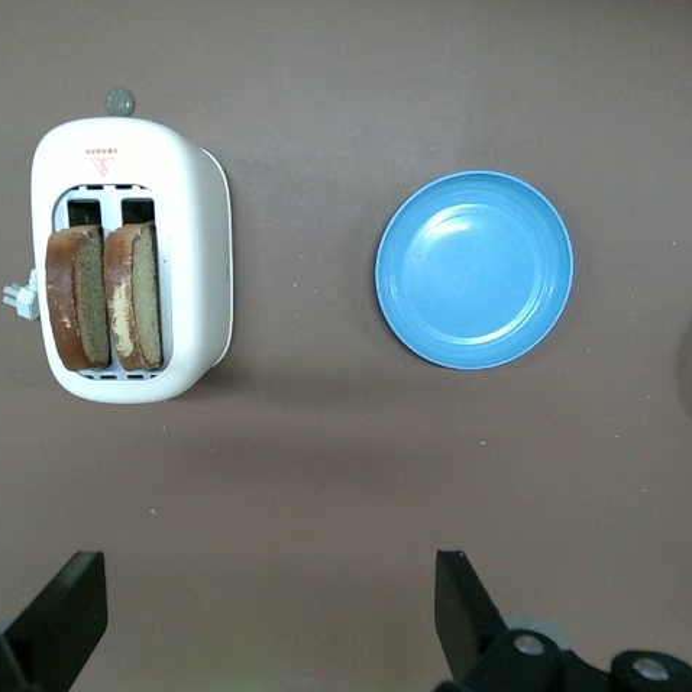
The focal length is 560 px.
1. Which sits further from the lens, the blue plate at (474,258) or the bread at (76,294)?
blue plate
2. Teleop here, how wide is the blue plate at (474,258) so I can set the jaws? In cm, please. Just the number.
19.5
